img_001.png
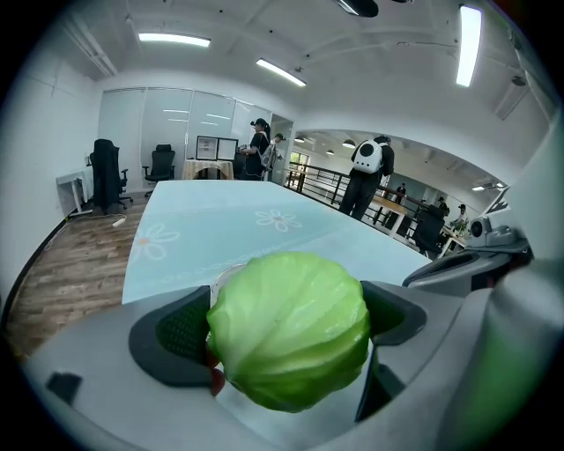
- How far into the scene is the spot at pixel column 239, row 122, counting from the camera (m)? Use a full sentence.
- The camera's distance to the spot at pixel column 239, row 122 comes out to 2.93 m.
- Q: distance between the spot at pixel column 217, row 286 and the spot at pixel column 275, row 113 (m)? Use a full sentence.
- A string stretched from the spot at pixel column 217, row 286 to the spot at pixel column 275, row 113 would measure 4.62 m.
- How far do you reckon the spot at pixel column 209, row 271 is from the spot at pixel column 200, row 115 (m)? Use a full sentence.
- Taking depth into account, the spot at pixel column 209, row 271 and the spot at pixel column 200, row 115 are 3.72 m apart.
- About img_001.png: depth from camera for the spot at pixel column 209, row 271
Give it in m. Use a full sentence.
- The distance from the camera to the spot at pixel column 209, row 271 is 0.20 m.
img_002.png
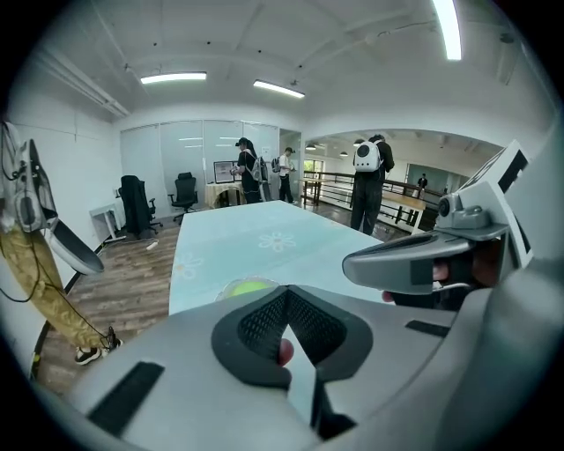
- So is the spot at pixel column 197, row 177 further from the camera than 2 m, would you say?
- Yes.
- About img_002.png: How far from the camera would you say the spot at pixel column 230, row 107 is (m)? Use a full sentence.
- The range from the camera to the spot at pixel column 230, row 107 is 2.69 m.
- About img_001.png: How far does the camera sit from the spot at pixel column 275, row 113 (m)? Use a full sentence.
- The spot at pixel column 275, row 113 lies at roughly 3.33 m from the camera.
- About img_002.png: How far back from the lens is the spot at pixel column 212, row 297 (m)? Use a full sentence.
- The camera is separated from the spot at pixel column 212, row 297 by 0.28 m.
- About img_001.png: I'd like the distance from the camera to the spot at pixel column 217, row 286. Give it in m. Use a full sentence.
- The camera depth at the spot at pixel column 217, row 286 is 0.16 m.
